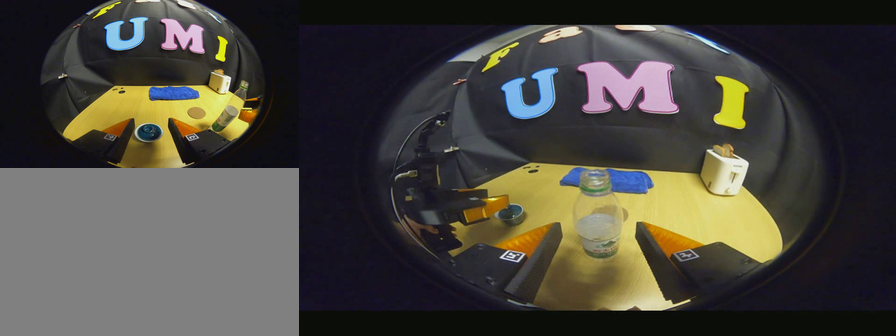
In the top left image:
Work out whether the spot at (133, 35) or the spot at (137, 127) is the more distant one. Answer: The spot at (133, 35) is further.
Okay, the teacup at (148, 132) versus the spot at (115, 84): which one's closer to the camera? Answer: Going with the teacup at (148, 132).
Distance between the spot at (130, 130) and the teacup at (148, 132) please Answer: Straight line: 83 mm.
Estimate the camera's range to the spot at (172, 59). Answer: Roughly 483 mm from the viewpoint.
